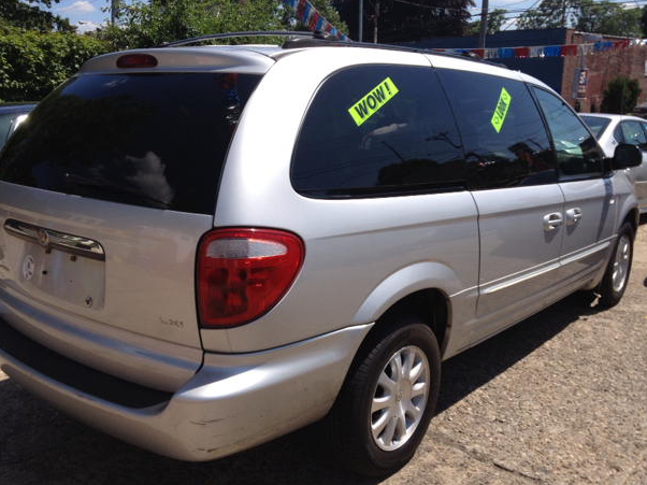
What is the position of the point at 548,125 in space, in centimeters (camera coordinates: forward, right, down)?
(386, 143, -75)

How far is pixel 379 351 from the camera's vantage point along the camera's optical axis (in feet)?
8.07

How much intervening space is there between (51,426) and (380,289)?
1.94 metres

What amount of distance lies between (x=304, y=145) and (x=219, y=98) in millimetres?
357

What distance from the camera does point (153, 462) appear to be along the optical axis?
2.82 meters

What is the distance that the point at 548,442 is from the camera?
3071 millimetres

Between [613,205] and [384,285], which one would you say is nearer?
[384,285]

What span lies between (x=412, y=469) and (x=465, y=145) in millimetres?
1573

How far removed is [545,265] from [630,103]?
3514cm

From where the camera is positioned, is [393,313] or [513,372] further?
[513,372]

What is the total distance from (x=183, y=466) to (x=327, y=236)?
1400mm

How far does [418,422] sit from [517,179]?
144 centimetres

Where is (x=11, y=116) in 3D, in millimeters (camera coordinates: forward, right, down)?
(5649, -2939, -1183)

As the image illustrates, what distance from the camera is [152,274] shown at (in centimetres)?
208

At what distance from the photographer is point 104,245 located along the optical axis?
7.18 feet

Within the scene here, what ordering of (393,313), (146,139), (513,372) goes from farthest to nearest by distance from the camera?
(513,372), (393,313), (146,139)

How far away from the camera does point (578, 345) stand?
4.36 meters

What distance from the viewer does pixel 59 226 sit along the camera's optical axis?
2.31 metres

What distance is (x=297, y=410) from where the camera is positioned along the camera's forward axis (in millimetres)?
2229

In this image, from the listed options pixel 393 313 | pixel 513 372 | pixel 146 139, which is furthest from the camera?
pixel 513 372

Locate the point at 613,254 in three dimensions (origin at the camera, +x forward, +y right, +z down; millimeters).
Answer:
(4806, 2292, 94)

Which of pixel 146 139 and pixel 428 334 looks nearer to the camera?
pixel 146 139

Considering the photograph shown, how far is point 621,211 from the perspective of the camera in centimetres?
474
